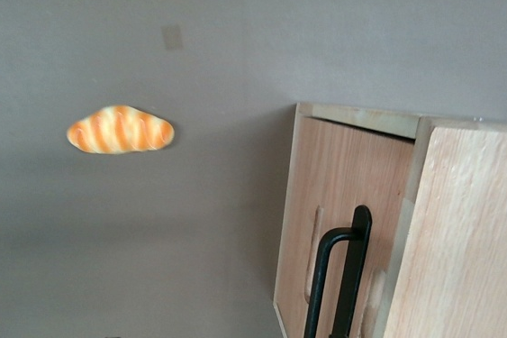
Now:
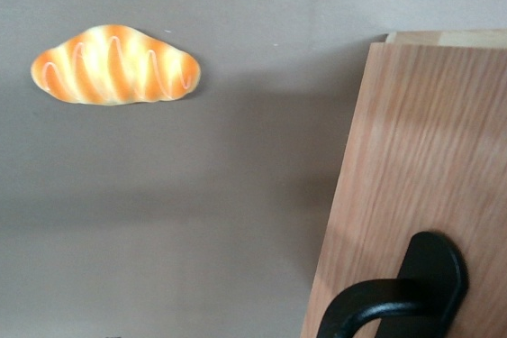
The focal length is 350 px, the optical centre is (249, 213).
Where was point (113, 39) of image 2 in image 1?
[118, 113]
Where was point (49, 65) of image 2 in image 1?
[78, 130]
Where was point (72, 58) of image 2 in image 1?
[93, 125]
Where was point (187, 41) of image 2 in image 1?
[165, 113]
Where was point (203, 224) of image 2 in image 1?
[180, 237]
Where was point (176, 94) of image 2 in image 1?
[157, 145]
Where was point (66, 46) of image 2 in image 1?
[89, 118]
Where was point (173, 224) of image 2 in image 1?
[158, 237]
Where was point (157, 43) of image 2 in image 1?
[145, 115]
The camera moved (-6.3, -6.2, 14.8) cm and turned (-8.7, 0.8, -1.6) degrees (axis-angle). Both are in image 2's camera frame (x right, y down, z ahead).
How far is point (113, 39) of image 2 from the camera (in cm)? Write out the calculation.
In image 1: (118, 113)
Lens distortion: small
Without the rotation = (118, 113) rotated by (8.7, -0.8, 1.6) degrees = (108, 48)
Disparity in y = 48 − 39 = 9 px, too small to triangulate
Depth by eye ≈ 27.5 cm
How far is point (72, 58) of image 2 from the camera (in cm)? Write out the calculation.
In image 1: (93, 125)
Lens distortion: small
Without the rotation = (93, 125) rotated by (8.7, -0.8, 1.6) degrees = (82, 60)
Disparity in x = 82 − 72 = 10 px
Pixels from centre = 82 − 249 = -167 px
Depth = (focal length × move right − pixels from centre × move ahead) ÷ disparity = (350 × (-6.3) − (-167) × 14.8) ÷ 10 = (-2205 − (-2471.6)) ÷ 10 = 266.6 ÷ 10 = 26.7 cm
